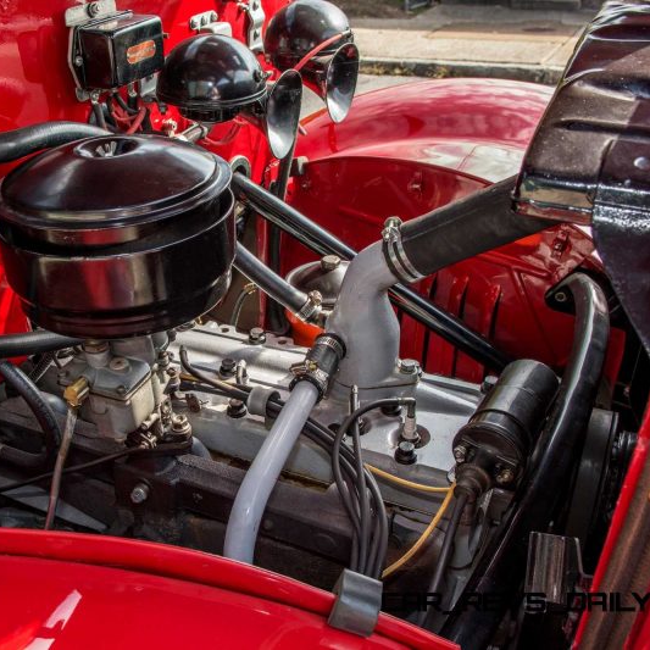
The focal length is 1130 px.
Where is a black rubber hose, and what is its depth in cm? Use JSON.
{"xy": [544, 471], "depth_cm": 106.6}
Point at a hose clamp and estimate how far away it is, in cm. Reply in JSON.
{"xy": [398, 253], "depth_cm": 113.5}
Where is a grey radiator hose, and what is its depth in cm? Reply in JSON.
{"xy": [266, 473], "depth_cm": 112.5}
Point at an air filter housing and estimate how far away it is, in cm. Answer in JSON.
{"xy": [117, 234], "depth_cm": 96.8}
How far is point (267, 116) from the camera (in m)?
1.494
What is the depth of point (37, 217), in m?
0.975
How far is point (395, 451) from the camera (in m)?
1.247
